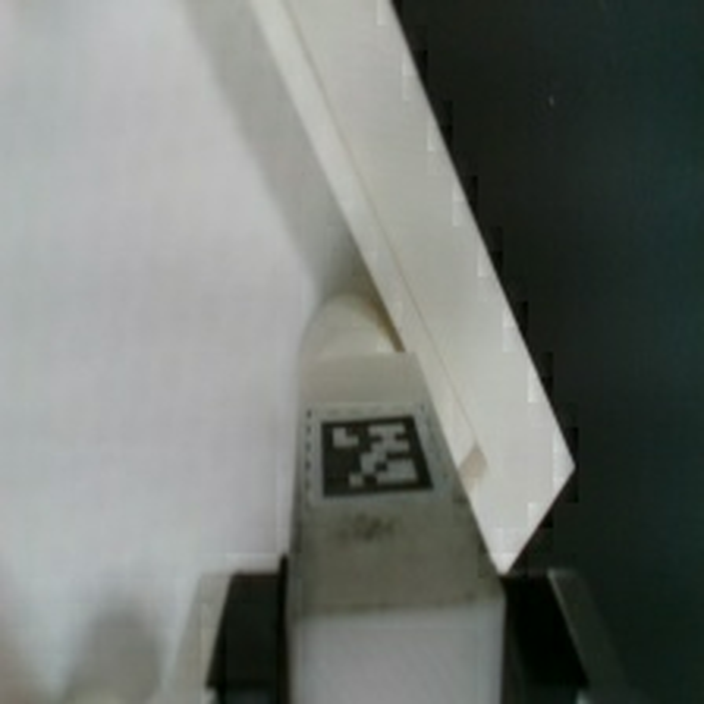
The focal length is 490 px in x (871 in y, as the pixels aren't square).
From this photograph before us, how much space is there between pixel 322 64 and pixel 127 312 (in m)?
0.074

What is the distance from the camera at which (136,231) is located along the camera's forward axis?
14.7cm

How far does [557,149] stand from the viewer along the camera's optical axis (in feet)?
0.536

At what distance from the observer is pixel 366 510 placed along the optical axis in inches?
3.01

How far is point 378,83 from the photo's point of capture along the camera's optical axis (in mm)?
125

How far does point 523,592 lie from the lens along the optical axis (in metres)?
0.078

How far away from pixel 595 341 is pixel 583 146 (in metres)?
0.039

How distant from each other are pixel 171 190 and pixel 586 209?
133mm

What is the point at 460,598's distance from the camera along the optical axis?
66mm

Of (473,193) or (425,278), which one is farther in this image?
(473,193)

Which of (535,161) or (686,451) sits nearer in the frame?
(535,161)

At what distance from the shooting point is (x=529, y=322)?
17.1 centimetres

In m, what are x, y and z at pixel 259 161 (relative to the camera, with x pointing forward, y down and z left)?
(0.148, -0.031, 0.029)

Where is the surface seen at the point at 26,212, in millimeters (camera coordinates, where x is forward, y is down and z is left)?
(142, -22, 94)

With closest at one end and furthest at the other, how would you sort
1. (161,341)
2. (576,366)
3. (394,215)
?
(394,215)
(161,341)
(576,366)

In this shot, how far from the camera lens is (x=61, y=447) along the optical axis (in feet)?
0.501

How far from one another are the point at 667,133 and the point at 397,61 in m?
0.104

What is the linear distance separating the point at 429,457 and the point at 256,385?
0.280ft

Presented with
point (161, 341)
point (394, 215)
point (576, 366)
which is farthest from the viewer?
point (576, 366)

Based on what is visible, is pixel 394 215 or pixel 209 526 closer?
pixel 394 215

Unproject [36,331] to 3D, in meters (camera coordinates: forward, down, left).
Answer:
(0.147, -0.002, 0.095)

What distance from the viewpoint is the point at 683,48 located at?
16.4cm
